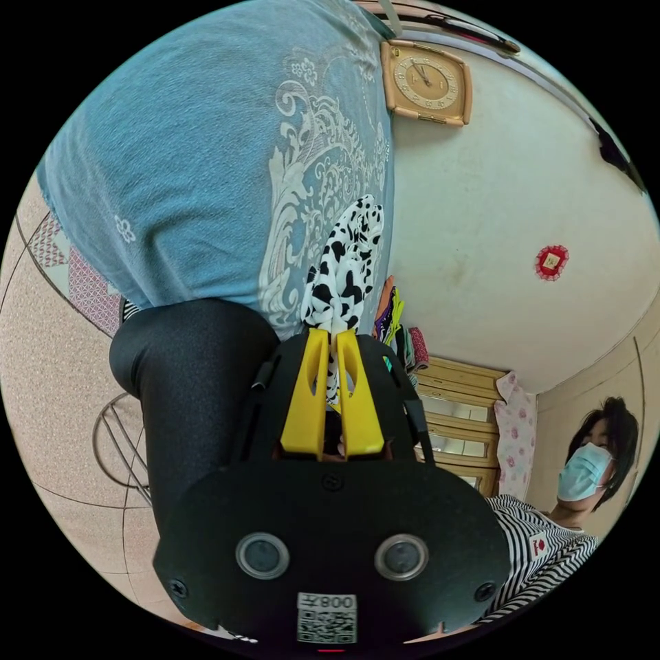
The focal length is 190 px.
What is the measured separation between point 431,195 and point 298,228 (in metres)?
1.232

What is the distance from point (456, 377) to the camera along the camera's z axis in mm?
2272

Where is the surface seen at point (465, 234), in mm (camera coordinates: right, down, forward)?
(929, -705, 1046)

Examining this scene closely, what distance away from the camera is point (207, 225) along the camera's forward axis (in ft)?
0.352

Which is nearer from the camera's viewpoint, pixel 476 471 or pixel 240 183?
pixel 240 183

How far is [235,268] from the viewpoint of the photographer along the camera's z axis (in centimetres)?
14.6

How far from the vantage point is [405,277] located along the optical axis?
1588mm

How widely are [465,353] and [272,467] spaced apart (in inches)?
111.93

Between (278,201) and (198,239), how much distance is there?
86 millimetres

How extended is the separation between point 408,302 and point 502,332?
1.163m

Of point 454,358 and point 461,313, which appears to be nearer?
point 461,313

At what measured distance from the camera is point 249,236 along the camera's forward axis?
135 millimetres

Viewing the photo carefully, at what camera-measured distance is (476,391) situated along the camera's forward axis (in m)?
2.118

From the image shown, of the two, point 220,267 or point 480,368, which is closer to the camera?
point 220,267

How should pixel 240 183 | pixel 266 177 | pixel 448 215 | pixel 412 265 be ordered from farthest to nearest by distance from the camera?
1. pixel 412 265
2. pixel 448 215
3. pixel 266 177
4. pixel 240 183

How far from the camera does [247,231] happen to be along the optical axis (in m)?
0.131

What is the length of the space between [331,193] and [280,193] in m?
0.156

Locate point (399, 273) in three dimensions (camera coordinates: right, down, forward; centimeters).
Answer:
(59.0, -54.9, 157.7)

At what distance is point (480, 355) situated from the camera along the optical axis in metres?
2.125

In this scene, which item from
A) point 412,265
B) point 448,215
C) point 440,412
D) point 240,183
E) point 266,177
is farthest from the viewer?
point 440,412

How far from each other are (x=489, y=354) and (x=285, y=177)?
285.5cm

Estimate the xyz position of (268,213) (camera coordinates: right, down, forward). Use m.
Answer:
(-0.055, -0.107, 0.144)

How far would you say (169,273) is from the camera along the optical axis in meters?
0.135
